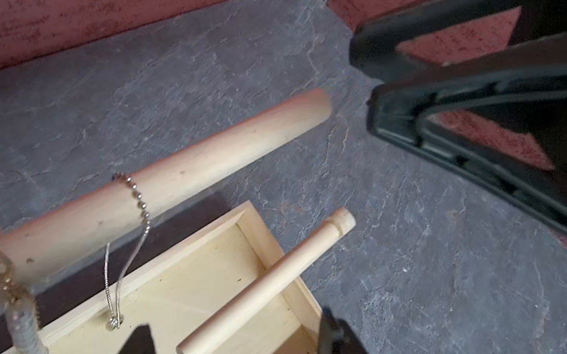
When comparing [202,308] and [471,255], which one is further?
[471,255]

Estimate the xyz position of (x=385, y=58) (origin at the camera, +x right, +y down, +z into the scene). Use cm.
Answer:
(3.6, -4.1, 14.3)

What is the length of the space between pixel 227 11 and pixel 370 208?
1.133ft

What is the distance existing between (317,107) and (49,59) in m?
0.371

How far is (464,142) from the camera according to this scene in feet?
0.394

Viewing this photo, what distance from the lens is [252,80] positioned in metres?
0.538

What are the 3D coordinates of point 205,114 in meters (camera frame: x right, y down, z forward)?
(-0.099, -0.074, 0.477)

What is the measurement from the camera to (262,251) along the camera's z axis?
411mm

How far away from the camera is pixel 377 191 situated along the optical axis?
543mm

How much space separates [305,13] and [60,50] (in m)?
0.407

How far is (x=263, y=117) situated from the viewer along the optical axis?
181mm

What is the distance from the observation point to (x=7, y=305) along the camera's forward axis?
110 mm

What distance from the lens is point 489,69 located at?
10.4cm

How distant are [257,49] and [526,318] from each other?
0.478 metres

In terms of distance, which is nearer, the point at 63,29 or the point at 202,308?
the point at 202,308

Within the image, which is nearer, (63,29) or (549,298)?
(63,29)

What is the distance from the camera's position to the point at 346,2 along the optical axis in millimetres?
761

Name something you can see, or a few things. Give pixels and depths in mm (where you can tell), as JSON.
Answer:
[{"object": "tray", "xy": [206, 268], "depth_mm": 392}, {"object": "thin necklace", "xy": [139, 203]}, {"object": "pearl strand", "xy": [28, 331]}]
